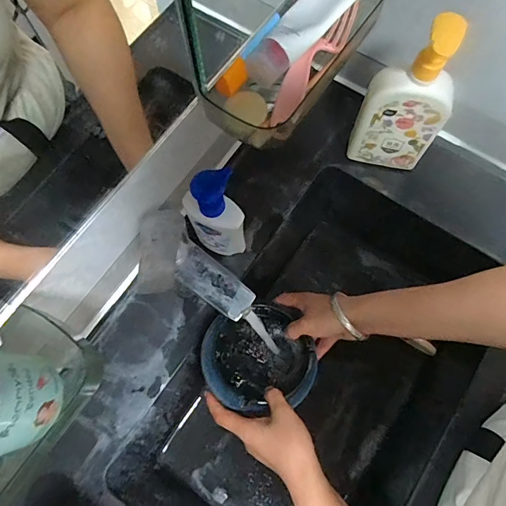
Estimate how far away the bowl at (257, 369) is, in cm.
50.0
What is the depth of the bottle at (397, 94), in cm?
50.0
